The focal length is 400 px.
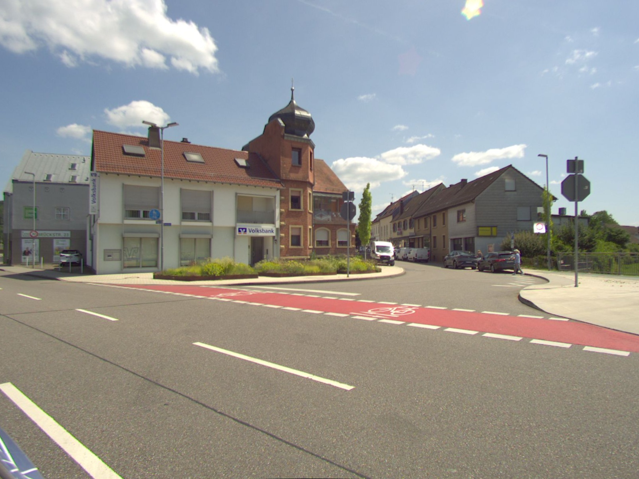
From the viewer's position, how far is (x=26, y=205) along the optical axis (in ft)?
133

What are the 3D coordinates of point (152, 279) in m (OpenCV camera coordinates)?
(-9.41, 2.17, 22.33)

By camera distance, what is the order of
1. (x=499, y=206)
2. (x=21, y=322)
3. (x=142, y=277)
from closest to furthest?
(x=21, y=322), (x=142, y=277), (x=499, y=206)

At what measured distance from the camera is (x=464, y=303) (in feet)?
33.2

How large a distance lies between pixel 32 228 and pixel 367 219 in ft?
113

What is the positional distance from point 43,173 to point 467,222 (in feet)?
149

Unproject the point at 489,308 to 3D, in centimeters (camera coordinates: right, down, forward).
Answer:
(390, 155, 922)

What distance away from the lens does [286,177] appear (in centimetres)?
3029

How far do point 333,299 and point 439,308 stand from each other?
3393 millimetres

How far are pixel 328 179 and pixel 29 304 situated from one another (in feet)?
97.6

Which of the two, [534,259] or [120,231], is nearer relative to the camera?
[120,231]

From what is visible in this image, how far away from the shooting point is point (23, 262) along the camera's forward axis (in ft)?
132

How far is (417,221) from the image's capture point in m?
60.5

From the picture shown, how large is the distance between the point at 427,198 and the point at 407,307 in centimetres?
5527

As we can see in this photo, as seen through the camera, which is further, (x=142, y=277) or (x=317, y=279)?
(x=142, y=277)

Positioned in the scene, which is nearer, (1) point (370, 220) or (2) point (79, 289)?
(2) point (79, 289)

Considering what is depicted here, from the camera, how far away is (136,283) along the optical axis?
19.0 metres

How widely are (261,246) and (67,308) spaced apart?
21393 mm

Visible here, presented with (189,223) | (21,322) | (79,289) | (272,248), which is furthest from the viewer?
(272,248)

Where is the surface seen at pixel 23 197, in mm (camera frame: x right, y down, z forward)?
(-30358, -4164, 40290)

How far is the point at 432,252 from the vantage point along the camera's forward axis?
175ft

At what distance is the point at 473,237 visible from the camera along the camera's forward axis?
132 ft

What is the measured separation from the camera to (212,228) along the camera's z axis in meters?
27.3
